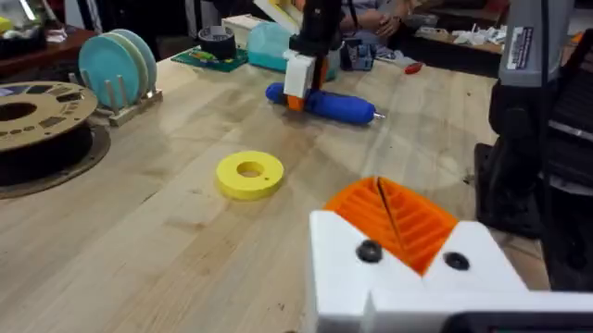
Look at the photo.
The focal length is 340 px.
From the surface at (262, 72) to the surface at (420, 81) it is 14.6 inches.
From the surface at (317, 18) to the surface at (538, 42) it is 11.5 inches.
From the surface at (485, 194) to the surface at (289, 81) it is 13.3 inches.
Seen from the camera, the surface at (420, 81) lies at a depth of 31.4 inches.
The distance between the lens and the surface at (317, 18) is 20.3 inches.
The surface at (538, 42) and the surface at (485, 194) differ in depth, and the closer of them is the surface at (538, 42).
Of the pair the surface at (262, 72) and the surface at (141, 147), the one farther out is the surface at (262, 72).
